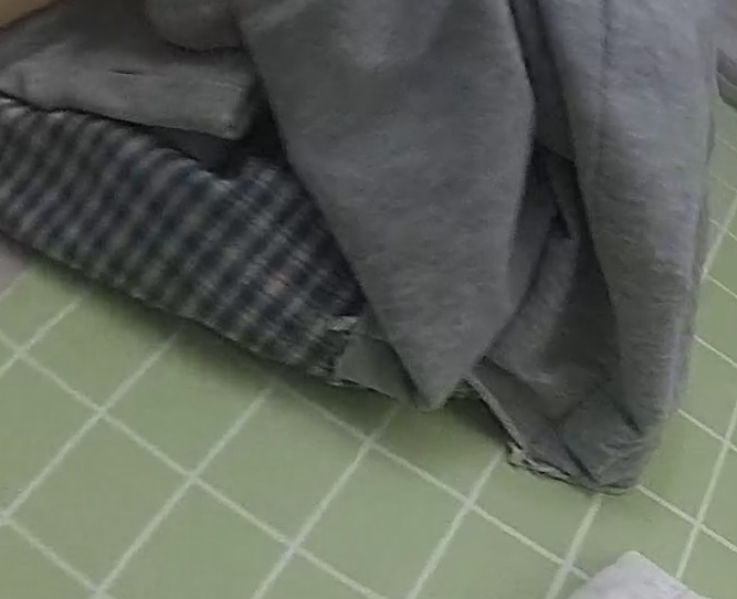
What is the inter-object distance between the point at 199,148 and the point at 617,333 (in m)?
0.146

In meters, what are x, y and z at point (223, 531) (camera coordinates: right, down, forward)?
(-0.045, 0.067, 0.238)

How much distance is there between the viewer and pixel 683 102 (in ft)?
0.794

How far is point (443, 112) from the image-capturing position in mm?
234

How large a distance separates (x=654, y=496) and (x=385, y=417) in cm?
10.4

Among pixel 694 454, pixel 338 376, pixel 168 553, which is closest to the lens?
pixel 168 553

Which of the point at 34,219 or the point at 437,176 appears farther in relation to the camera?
the point at 34,219

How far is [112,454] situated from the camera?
24.6 centimetres

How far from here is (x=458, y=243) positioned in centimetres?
24.0

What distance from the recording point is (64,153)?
0.892 feet

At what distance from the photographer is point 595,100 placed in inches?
9.14

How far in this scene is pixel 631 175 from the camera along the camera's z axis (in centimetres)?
23.4

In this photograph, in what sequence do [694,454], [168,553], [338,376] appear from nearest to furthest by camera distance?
[168,553], [338,376], [694,454]

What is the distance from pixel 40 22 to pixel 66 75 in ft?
0.130

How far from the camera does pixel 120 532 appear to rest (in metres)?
0.230

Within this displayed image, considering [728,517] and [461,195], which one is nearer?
[461,195]

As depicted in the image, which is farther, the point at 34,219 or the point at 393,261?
the point at 34,219

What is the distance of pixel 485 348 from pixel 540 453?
4.3 cm

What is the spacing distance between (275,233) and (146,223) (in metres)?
0.044

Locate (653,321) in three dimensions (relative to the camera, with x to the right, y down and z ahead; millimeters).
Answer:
(87, 5, 242)

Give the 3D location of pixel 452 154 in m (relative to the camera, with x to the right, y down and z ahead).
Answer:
(0.023, -0.042, 0.235)

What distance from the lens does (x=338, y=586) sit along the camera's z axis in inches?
9.21

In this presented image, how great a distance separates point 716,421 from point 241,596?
0.206m
